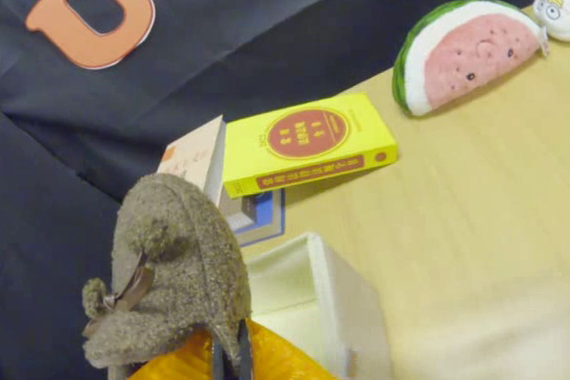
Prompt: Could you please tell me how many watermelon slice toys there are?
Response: One

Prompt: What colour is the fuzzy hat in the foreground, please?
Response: The fuzzy hat is greyish brown.

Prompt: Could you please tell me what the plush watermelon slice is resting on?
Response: The plush watermelon slice is on the wooden table.

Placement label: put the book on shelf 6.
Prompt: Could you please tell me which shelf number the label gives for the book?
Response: The label says the book should go on shelf 6.

